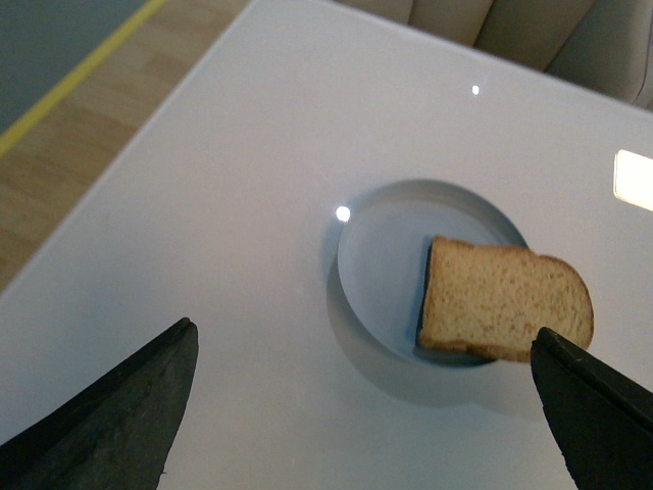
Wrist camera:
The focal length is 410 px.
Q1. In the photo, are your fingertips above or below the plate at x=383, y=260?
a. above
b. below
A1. b

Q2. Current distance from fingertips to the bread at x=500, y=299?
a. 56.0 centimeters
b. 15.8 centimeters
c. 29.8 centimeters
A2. c

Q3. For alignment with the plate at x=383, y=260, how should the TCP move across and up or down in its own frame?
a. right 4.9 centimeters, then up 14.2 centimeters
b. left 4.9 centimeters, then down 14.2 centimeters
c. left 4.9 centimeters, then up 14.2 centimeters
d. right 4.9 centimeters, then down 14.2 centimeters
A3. d

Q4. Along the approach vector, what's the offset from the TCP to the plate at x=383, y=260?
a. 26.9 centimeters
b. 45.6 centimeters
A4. a

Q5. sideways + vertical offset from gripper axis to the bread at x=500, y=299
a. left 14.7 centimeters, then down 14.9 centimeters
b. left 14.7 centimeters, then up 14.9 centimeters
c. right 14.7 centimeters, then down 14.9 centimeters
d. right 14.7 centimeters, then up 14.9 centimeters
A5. c

